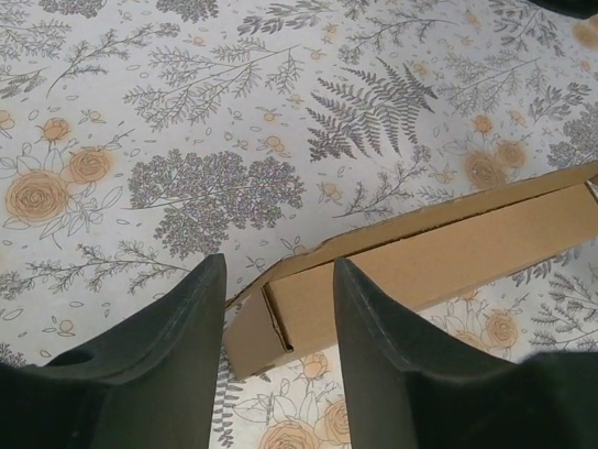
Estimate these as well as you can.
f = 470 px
Query: Check whether the box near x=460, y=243 sits less than 6 inches away from the jaw tips. Yes or no?
Result: Yes
